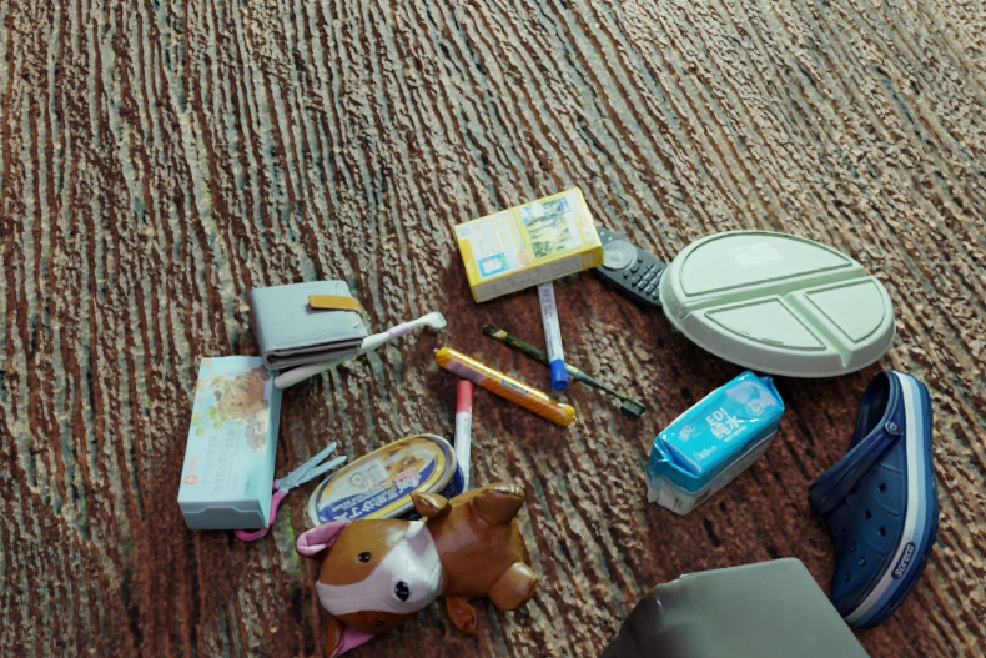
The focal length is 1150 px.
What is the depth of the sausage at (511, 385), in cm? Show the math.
Edges: (435, 352), (575, 420)
Physical size ≈ 15.3 cm
Apparent size = √((575 − 435)² + (420 − 352)²) = 156 px
Depth = focal length × physical size / apparent size = 1150 × 15.3 / 156 = 112.8 cm
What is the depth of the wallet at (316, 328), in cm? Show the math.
Edges: (256, 337), (362, 315)
Physical size ≈ 10.7 cm
Apparent size = √((362 − 256)² + (337 − 315)²) = 108 px
Depth = focal length × physical size / apparent size = 1150 × 10.7 / 108 = 113.9 cm
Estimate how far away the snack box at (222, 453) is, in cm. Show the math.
Edges: (243, 355), (220, 530)
Physical size ≈ 16.7 cm
Apparent size = √((243 − 220)² + (530 − 355)²) = 177 px
Depth = focal length × physical size / apparent size = 1150 × 16.7 / 177 = 108.5 cm
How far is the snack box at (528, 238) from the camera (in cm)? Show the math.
Edges: (464, 266), (595, 223)
Physical size ≈ 14.2 cm
Apparent size = √((595 − 464)² + (266 − 223)²) = 138 px
Depth = focal length × physical size / apparent size = 1150 × 14.2 / 138 = 118.3 cm
